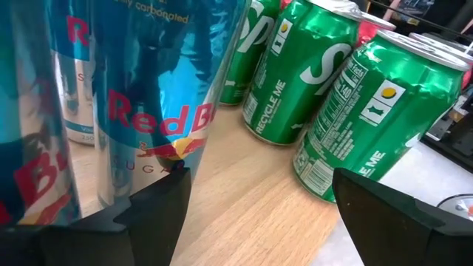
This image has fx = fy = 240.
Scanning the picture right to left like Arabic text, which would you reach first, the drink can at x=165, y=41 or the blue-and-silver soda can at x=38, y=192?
The drink can
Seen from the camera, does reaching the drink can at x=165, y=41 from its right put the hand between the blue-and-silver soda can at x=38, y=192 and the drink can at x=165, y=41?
No
